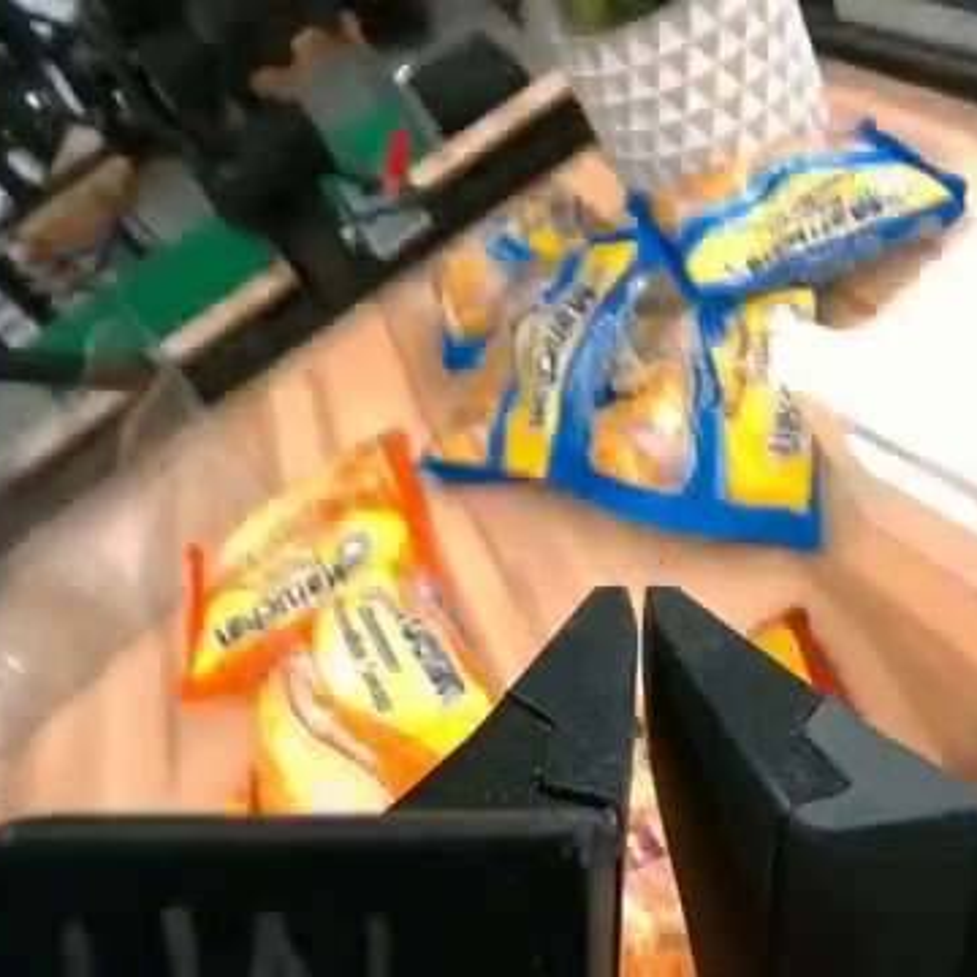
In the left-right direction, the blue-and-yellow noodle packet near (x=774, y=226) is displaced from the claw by 9.1 centimetres right.
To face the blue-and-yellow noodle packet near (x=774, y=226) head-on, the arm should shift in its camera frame up.
